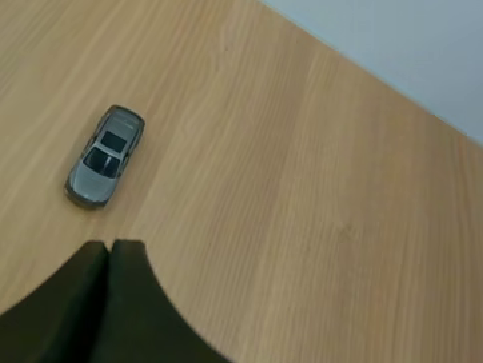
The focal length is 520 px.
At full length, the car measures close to 6.5 cm.
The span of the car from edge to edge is 2.6 cm.
